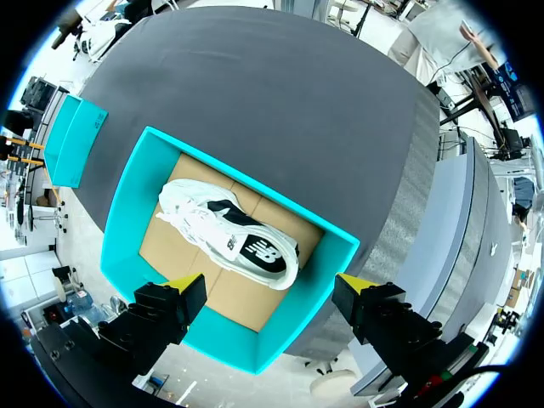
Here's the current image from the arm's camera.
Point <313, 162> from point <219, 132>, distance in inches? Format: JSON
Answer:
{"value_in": 8.4}
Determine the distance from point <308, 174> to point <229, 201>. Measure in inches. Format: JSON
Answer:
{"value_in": 6.6}
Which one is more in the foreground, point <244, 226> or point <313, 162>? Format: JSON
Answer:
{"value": "point <244, 226>"}
